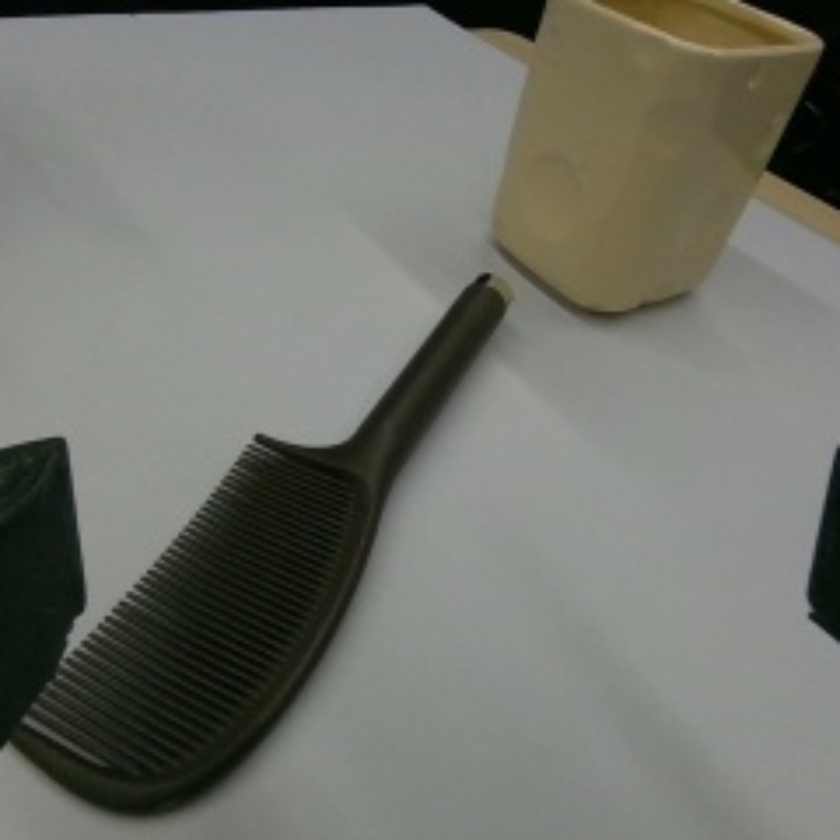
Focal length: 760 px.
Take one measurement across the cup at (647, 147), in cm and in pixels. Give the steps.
True span: about 9.9 cm
Opposite edges: (522, 88), (749, 196)
Span in the image = sqrt((749 - 522)^2 + (196 - 88)^2) = 251 px
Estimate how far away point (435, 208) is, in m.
0.373
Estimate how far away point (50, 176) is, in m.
0.345
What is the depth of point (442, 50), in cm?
54.5
